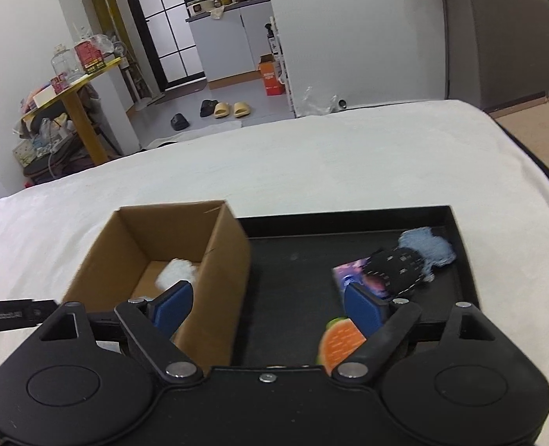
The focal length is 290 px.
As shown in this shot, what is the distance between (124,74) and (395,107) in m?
2.976

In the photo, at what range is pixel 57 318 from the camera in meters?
0.070

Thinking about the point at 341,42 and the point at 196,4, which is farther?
the point at 196,4

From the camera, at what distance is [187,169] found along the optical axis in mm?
581

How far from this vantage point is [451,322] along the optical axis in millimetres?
74

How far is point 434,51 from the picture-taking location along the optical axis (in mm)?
1236

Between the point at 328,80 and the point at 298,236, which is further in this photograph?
the point at 328,80

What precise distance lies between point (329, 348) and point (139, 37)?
11.337 ft

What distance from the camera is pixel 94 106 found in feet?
4.365

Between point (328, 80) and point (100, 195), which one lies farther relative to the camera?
point (328, 80)

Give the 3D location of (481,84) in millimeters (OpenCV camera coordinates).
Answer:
(518, -341, 534)

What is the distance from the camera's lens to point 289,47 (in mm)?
1345

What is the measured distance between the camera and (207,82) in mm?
2778

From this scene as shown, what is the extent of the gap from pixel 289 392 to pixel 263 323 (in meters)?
0.246

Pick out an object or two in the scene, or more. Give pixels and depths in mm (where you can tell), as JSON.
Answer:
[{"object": "open cardboard box", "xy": [220, 263], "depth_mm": 257}, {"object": "black sock", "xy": [396, 270], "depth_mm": 255}, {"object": "burger-shaped toy", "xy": [338, 342], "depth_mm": 230}, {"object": "black tray", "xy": [338, 223], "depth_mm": 344}, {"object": "purple tissue pack", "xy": [349, 276]}, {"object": "blue cloth", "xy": [427, 247], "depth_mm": 286}]

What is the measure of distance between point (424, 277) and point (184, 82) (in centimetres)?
335.4

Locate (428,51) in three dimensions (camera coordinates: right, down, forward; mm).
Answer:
(855, -931, 1243)

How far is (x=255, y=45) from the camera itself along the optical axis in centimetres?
226.5
